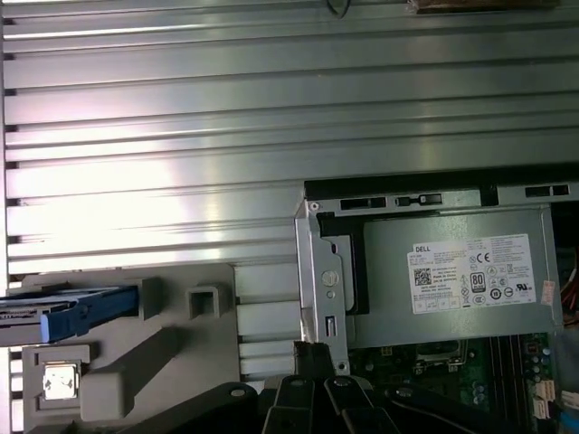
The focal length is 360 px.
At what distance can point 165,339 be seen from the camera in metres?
0.334

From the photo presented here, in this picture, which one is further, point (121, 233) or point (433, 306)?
point (121, 233)

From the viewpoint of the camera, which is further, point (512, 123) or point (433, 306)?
point (512, 123)

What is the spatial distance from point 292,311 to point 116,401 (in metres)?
0.188

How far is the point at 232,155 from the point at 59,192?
187 mm

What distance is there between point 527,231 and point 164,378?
0.343 metres

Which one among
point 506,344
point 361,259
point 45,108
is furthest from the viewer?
point 45,108

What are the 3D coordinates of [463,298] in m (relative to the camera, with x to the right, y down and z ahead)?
(0.107, 0.047, 0.218)

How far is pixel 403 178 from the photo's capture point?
21.1 centimetres

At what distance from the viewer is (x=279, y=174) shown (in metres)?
0.381

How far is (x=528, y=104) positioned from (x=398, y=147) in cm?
15.6

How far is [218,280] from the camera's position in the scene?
14.48 inches

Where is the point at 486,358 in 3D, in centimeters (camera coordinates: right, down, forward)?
(19.6, 13.7, 35.4)

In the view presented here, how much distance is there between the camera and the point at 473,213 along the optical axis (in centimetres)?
22.0

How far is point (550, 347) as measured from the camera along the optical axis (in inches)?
14.29

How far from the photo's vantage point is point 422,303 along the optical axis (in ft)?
0.713

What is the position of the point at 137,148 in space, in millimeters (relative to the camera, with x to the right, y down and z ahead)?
(-162, -78, 380)

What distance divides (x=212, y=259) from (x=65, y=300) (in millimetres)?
153

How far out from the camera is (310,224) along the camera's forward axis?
0.207 m

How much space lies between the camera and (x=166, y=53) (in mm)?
387

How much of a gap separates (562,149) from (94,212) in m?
0.511

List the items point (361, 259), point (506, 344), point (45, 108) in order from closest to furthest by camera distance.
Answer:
1. point (361, 259)
2. point (506, 344)
3. point (45, 108)
